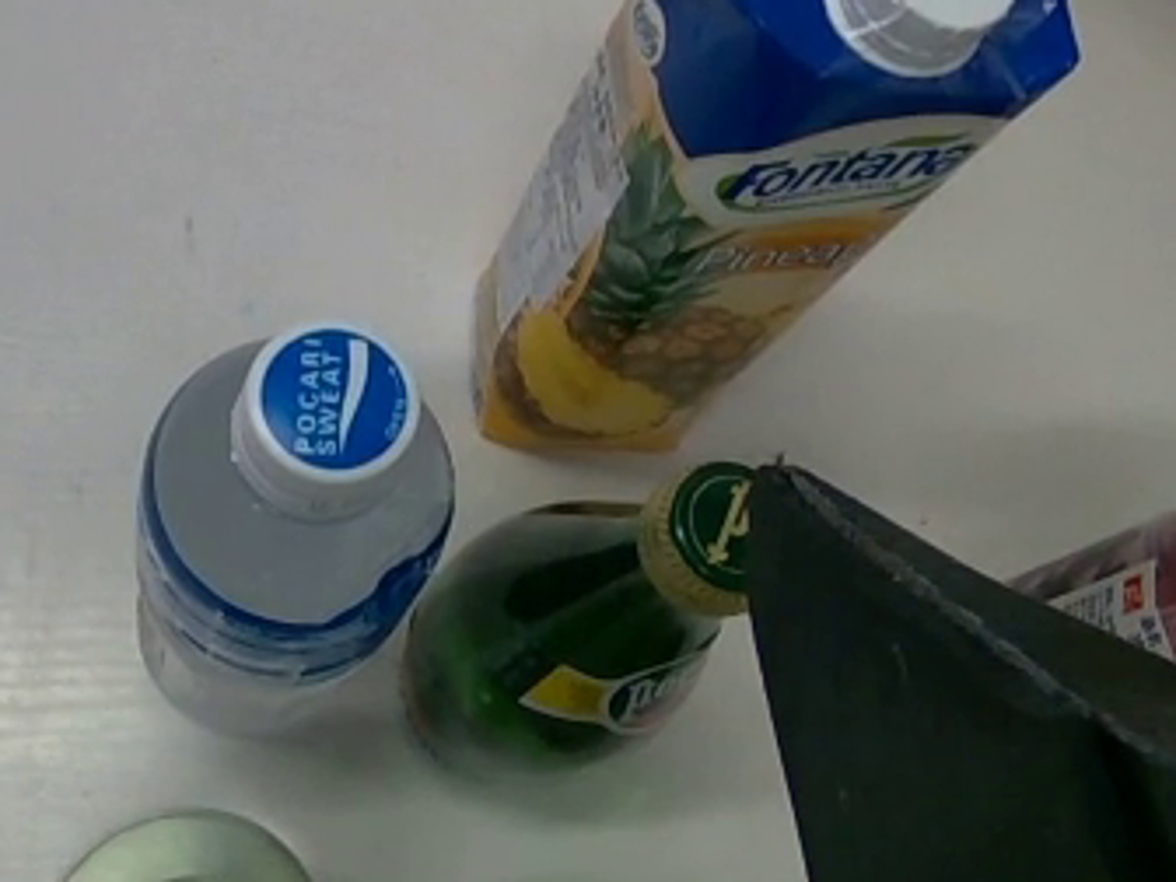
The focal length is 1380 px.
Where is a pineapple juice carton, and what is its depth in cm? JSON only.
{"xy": [845, 8], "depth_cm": 25.4}
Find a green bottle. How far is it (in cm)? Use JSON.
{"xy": [558, 645], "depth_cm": 30.5}
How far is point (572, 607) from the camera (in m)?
0.300
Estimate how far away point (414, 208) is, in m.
0.479
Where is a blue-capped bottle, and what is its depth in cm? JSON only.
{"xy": [299, 463], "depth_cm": 22.0}
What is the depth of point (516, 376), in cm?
41.4
